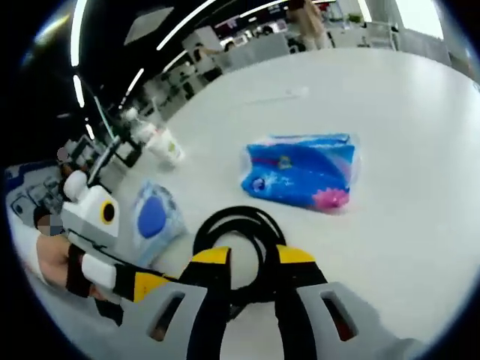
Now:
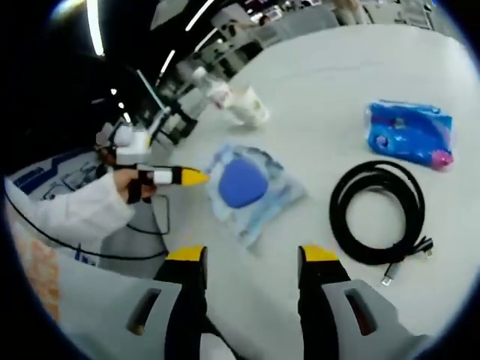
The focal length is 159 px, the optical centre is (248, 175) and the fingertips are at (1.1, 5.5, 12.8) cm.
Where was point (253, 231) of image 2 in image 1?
[147, 259]
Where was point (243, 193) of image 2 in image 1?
[149, 226]
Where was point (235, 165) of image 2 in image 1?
[151, 201]
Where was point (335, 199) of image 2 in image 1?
[198, 242]
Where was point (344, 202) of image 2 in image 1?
[208, 244]
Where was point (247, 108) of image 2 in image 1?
[163, 149]
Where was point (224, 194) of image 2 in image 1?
[140, 225]
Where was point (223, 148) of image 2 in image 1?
[146, 185]
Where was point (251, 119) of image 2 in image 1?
[167, 159]
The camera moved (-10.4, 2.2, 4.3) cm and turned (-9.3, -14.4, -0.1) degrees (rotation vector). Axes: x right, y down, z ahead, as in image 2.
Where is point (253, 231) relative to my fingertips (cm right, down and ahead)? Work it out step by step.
Match in image 1: (147, 259)
Lens distortion: too large to triangulate
Estimated depth ≈ 20.1 cm
Right of the camera ≈ 0.7 cm
Down from the camera ≈ 7.4 cm
Offset = (right, down, depth) - fingertips = (0.7, 7.4, 20.1) - (1.1, 5.5, 12.8) = (-0.4, 1.9, 7.3) cm
Between the fingers? no
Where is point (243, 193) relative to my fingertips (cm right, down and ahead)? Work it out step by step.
Match in image 1: (149, 226)
Lens distortion: too large to triangulate
Estimated depth ≈ 23.8 cm
Right of the camera = (x - centre x) · depth / focal length = (243 - 248) · 23.8 / 159 = -0.7 cm
Down from the camera = (y - centre y) · depth / focal length = (193 - 175) · 23.8 / 159 = 2.7 cm
Offset = (right, down, depth) - fingertips = (-0.7, 2.7, 23.8) - (1.1, 5.5, 12.8) = (-1.8, -2.8, 11.0) cm
Between the fingers? no
